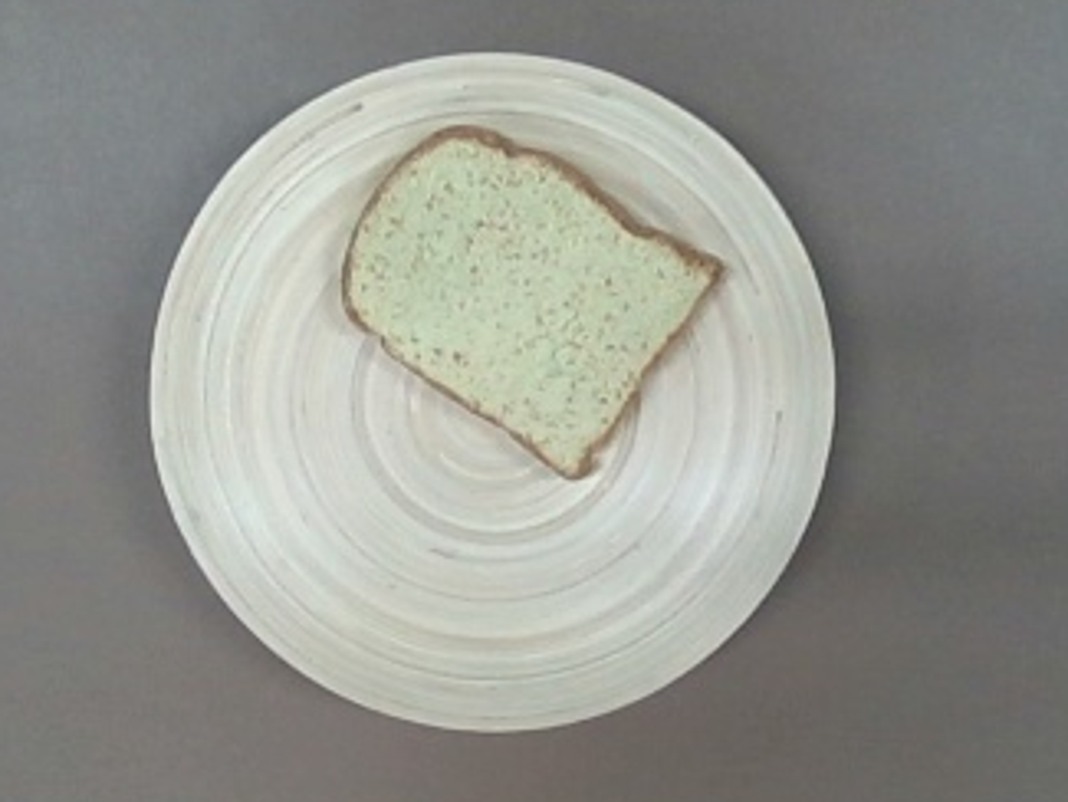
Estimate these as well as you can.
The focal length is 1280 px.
<question>The left gripper takes the plate @ (464, 589) and the right gripper takes the bread @ (501, 277), both held across their width. Which gripper is opened further, left arm or right arm?</question>
<answer>left arm</answer>
<question>When carrying the plate @ (464, 589) past obstacles, does the arm need more clearance than with the bread @ (501, 277)?</question>
<answer>yes</answer>
